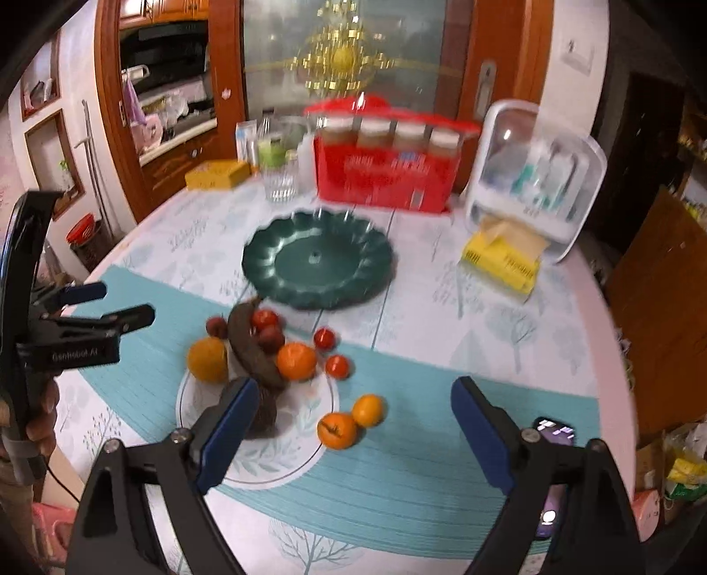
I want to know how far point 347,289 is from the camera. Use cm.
38.6 centimetres from the camera.

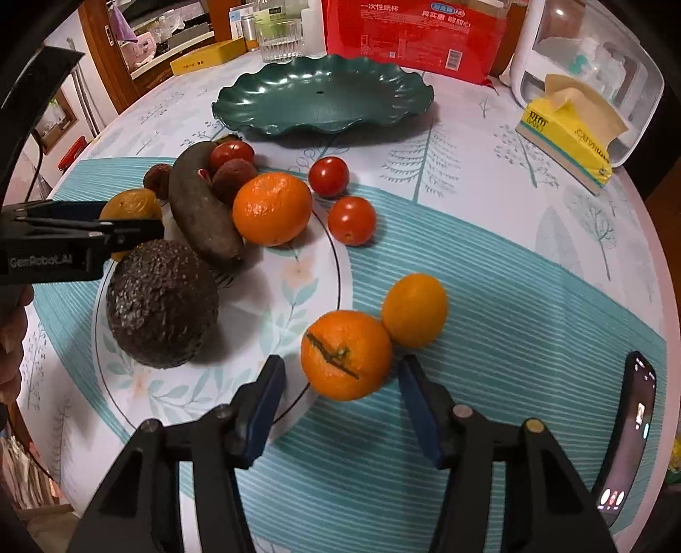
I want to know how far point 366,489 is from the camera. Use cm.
10.1 centimetres from the camera.

